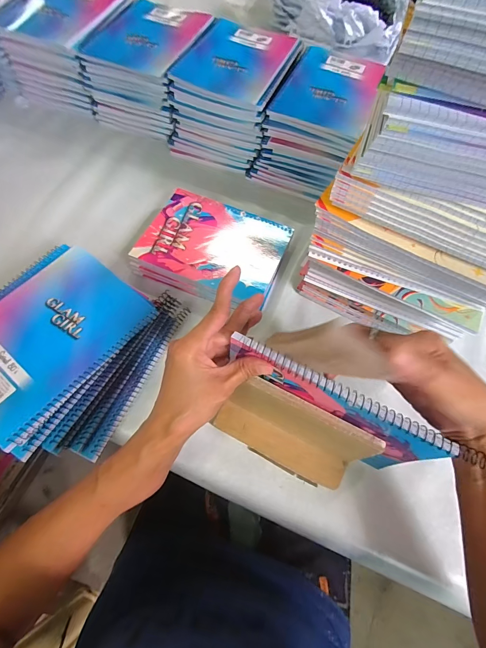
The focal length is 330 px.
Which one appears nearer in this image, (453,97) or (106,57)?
(453,97)

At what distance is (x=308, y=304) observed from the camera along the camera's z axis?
47.7cm

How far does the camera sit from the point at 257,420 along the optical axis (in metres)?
0.392

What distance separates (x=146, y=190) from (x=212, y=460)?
1.465ft

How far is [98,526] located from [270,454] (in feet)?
0.617

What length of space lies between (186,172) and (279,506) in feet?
1.775

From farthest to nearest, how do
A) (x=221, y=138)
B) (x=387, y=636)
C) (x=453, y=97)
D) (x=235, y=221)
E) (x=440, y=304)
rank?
(x=387, y=636), (x=221, y=138), (x=235, y=221), (x=440, y=304), (x=453, y=97)

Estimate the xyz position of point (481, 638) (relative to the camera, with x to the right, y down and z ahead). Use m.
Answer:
(0.197, 0.261, 0.271)

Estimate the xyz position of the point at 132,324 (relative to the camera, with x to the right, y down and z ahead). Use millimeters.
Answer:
(-127, 0, 375)

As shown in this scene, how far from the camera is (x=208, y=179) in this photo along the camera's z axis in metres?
0.581

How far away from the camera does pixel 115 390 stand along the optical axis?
0.398 m

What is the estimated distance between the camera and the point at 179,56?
1.749 ft

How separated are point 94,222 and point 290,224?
319mm

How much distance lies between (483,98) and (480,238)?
0.341 ft

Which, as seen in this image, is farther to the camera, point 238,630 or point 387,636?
point 387,636

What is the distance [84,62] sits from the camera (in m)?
0.548

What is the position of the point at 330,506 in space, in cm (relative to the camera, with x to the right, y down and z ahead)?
(9.8, 20.5, 36.8)

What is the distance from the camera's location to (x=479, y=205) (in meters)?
0.259

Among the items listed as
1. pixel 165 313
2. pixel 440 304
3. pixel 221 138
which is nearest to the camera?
pixel 440 304

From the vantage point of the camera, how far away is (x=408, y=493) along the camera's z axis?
1.235ft

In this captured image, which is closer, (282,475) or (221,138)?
(282,475)

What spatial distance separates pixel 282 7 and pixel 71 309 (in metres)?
0.820

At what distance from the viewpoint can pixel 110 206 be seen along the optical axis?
547 millimetres
